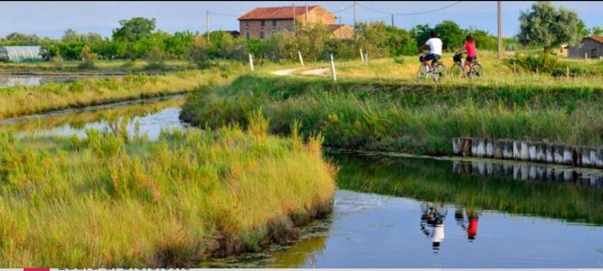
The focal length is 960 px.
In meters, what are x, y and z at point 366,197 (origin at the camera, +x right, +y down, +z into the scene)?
(1.27, 1.21, 18.69)

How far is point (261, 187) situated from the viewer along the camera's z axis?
14938 millimetres

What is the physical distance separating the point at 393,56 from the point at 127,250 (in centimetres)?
5755

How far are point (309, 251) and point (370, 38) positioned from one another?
180 feet

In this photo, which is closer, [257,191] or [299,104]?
[257,191]

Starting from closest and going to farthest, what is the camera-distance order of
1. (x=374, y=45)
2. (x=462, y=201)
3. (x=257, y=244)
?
(x=257, y=244), (x=462, y=201), (x=374, y=45)

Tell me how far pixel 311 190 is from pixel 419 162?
824 centimetres

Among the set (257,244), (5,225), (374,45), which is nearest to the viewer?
(5,225)

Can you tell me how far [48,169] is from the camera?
1537 cm

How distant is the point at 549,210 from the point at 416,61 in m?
36.7

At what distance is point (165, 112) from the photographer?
40.6 m

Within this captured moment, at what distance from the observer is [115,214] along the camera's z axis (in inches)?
480

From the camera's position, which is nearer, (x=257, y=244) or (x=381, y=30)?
(x=257, y=244)

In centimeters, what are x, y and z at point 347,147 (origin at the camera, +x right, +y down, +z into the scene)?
(129, 33, 2688)

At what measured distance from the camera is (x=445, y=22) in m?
68.4

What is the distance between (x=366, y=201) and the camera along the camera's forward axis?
59.7 feet

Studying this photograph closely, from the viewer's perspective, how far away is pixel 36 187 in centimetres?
1408

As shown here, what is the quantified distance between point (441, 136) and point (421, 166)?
7.39 ft

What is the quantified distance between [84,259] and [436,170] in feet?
43.1

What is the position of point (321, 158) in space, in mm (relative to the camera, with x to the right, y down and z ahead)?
(402, 469, 19109)

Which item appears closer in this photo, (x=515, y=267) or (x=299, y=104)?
(x=515, y=267)

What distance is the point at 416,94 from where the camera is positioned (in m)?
28.9

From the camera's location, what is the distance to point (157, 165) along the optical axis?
51.3ft
